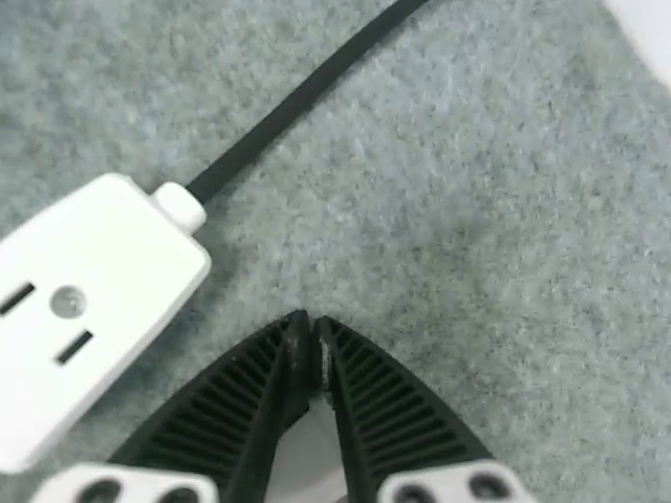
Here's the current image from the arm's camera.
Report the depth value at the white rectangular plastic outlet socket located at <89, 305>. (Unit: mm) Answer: 86 mm.
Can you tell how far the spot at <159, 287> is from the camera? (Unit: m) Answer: 0.093 m.
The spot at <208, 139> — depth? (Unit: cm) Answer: 11.9 cm.
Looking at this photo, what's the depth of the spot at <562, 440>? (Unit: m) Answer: 0.151 m.
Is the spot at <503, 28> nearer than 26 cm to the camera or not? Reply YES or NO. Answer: YES.
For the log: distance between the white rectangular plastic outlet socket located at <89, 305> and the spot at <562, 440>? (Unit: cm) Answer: 14.2 cm.
